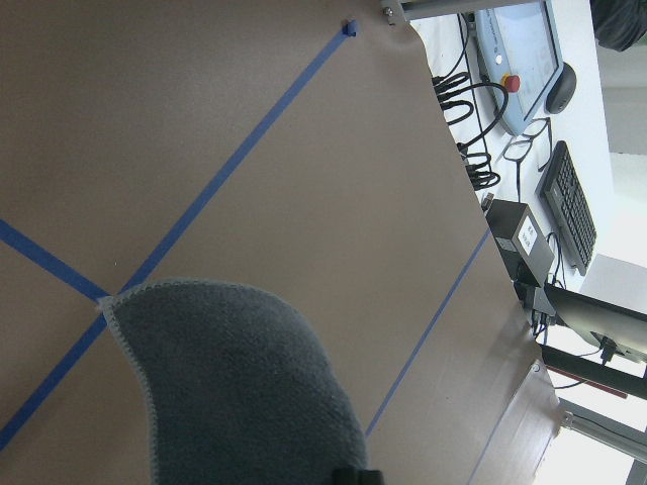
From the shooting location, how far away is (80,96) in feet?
0.998

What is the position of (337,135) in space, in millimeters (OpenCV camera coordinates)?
(13, -109, 467)

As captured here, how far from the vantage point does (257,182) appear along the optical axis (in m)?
0.413

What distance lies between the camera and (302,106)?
43.0cm

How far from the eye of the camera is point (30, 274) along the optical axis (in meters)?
0.306

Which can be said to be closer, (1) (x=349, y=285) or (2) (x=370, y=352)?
(1) (x=349, y=285)

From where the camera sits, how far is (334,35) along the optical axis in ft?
1.434

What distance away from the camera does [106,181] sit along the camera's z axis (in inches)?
12.85

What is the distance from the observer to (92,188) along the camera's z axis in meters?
0.321

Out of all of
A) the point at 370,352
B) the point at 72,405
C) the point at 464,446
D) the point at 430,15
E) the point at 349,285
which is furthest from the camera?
the point at 464,446

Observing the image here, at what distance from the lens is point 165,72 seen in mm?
339

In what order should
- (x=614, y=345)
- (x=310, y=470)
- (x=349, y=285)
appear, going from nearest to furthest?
1. (x=310, y=470)
2. (x=349, y=285)
3. (x=614, y=345)

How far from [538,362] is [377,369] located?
0.580m

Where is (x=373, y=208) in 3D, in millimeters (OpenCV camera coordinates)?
(56, -41, 529)

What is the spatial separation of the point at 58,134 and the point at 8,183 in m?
0.042

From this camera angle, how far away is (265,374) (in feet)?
0.637

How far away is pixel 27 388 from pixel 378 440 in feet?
1.491

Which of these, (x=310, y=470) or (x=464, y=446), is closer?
(x=310, y=470)

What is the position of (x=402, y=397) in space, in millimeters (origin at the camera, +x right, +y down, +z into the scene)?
(110, 213, 658)

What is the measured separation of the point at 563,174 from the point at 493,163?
0.315m

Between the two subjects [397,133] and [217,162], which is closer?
[217,162]

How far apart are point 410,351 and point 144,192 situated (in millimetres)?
434

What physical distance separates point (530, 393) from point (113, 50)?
1028 mm
